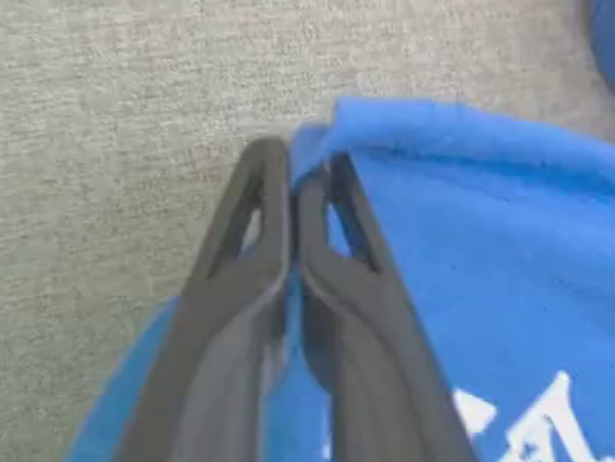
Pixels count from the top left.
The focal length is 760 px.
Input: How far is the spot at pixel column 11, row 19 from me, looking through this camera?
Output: 155 millimeters
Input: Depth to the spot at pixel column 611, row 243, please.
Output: 171 millimeters
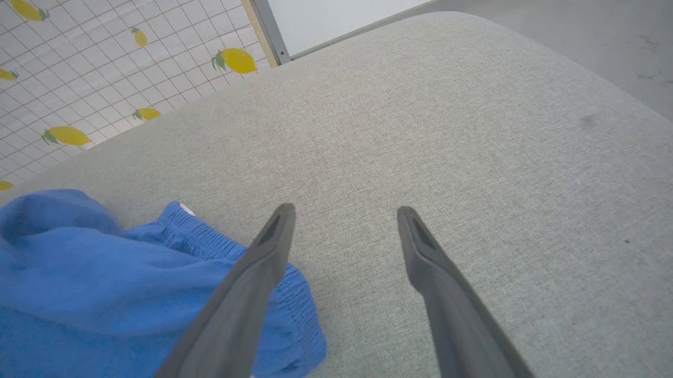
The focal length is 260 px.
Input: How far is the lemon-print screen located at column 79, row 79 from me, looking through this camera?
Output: 681 millimeters
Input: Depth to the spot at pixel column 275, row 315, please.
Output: 117 millimeters
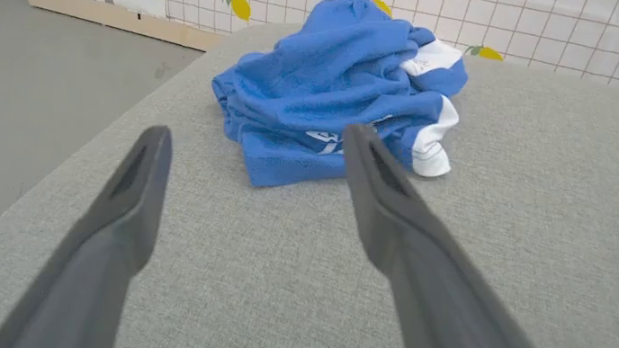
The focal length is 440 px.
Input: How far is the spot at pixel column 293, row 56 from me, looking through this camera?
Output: 291 millimeters
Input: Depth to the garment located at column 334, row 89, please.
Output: 305 millimeters
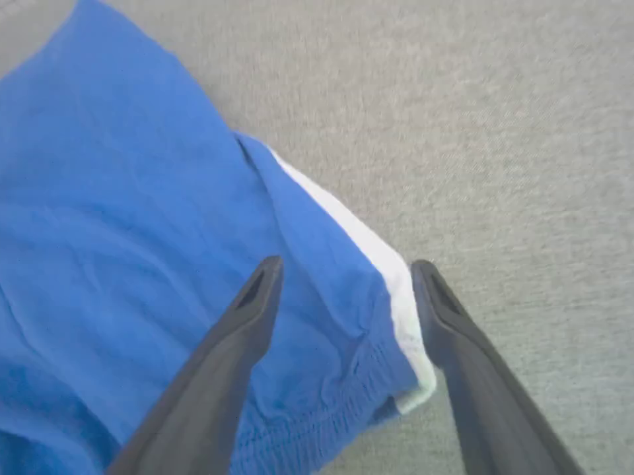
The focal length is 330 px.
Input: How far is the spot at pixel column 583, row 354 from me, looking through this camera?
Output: 105 millimeters
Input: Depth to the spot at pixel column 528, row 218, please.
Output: 120 millimeters
